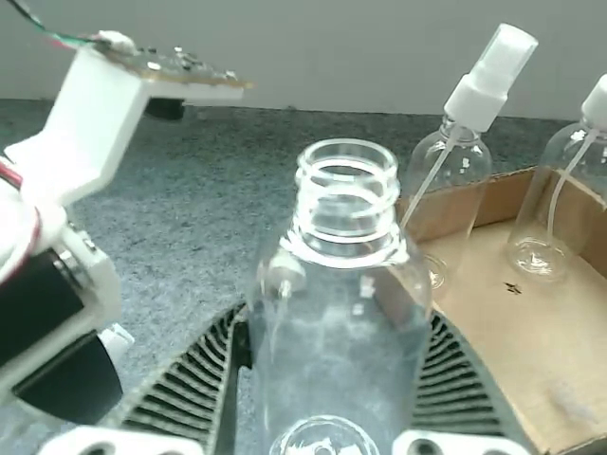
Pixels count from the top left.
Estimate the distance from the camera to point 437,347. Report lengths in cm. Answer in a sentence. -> It's about 10.2 centimetres away.
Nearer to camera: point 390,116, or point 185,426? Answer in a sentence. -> Point 185,426 is nearer the lens.
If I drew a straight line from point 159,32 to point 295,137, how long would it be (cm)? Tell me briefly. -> roughly 16.0 centimetres
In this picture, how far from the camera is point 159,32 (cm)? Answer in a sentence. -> It's roughly 40.1 centimetres from the lens.
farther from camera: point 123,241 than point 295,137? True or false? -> False
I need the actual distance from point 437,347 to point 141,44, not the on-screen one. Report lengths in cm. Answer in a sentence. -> It comes to 41.6 centimetres.
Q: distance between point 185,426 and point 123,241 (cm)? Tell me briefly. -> approx 23.6 centimetres
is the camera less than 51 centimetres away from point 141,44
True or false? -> True
